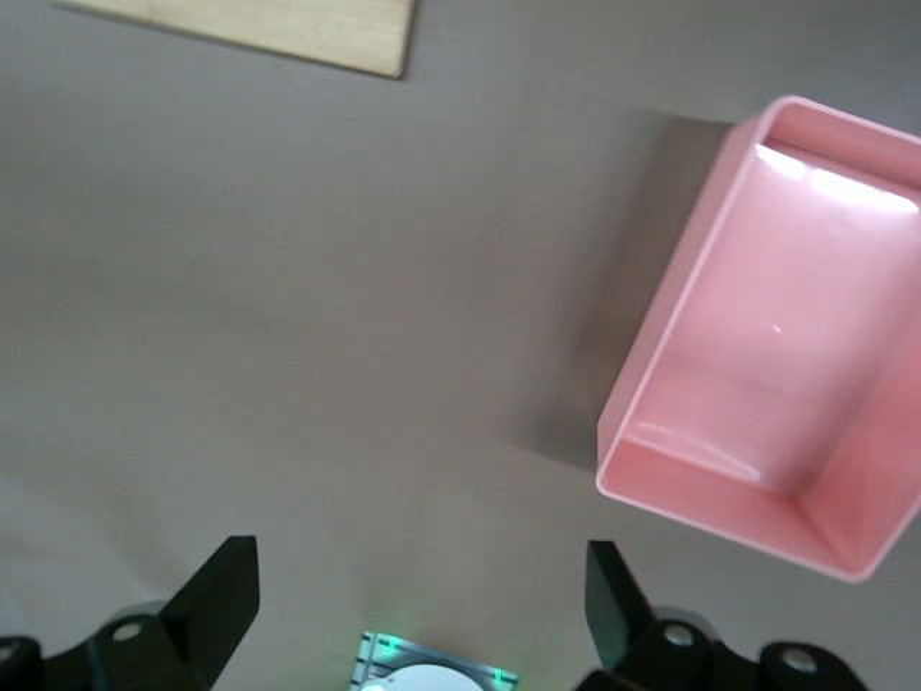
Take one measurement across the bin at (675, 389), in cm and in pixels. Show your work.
Actual span ~ 32.5 cm
Edge pixels: (732, 539), (879, 125)
Span in pixels = sqrt((879 - 732)**2 + (539 - 125)**2) = 439 px
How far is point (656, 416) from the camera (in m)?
0.54
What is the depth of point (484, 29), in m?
0.45
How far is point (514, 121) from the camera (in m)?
0.47
